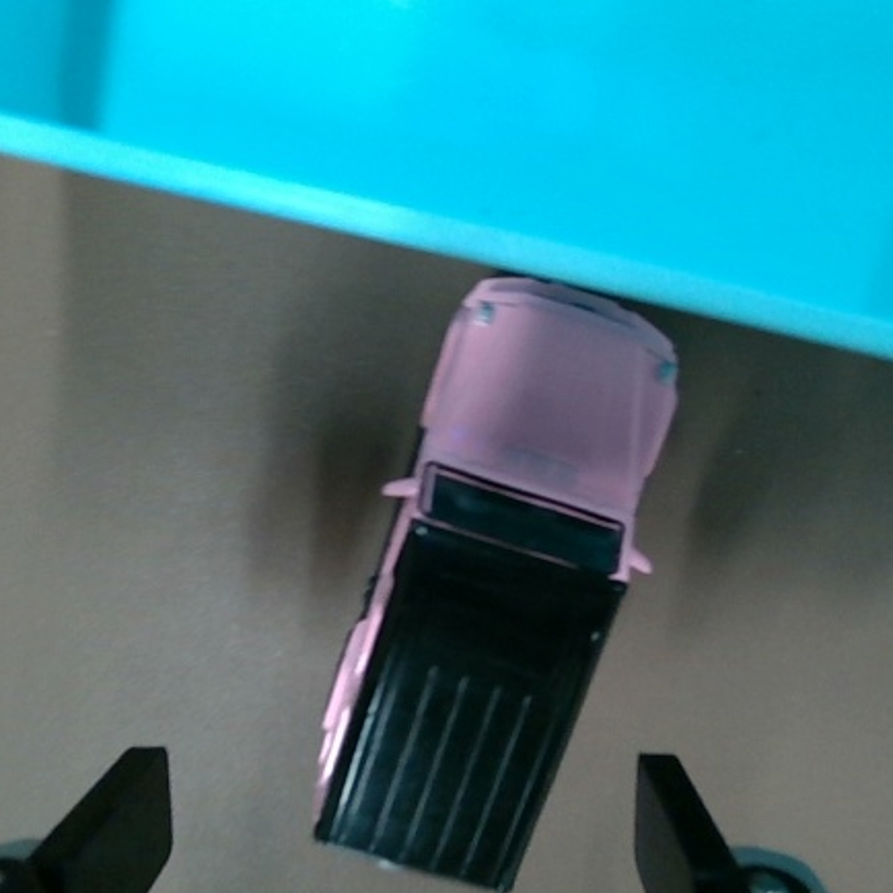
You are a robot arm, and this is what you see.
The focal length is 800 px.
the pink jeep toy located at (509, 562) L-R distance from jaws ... 2 cm to the right.
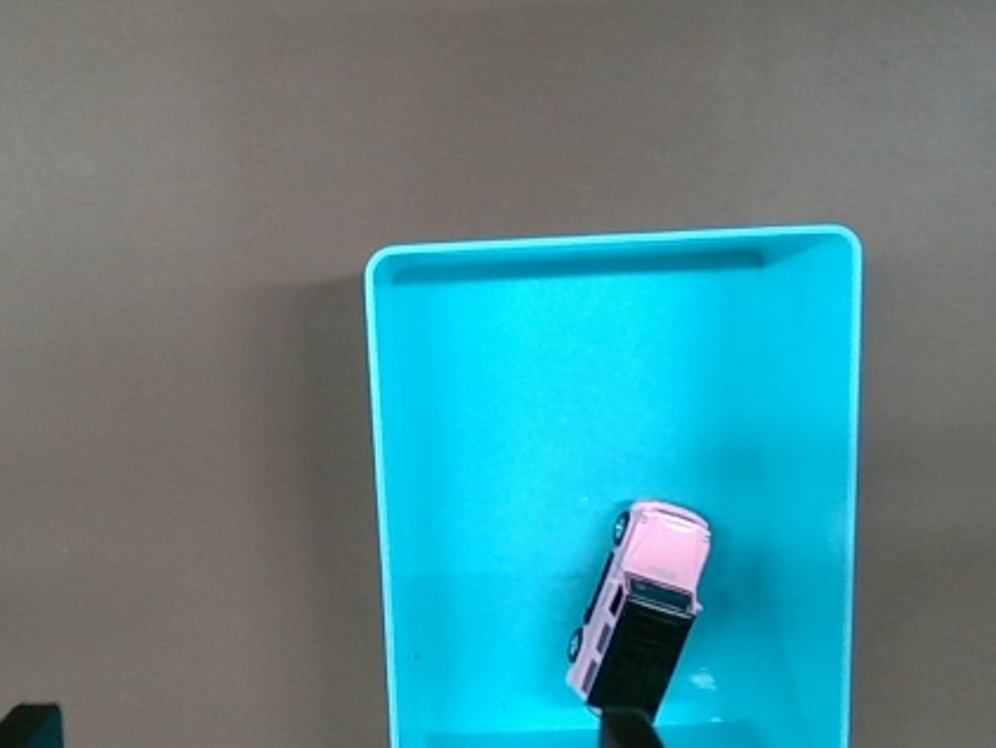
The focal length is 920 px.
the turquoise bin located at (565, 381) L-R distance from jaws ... 12 cm to the right.
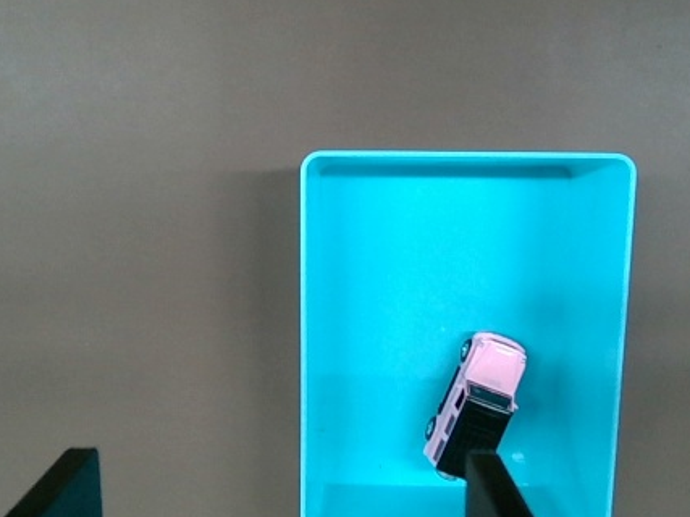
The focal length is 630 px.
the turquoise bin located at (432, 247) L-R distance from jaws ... 11 cm to the right.
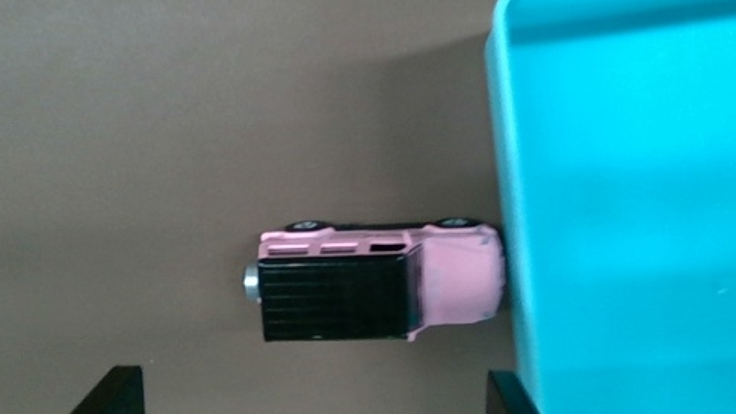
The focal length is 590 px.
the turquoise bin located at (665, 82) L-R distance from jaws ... 17 cm to the right.
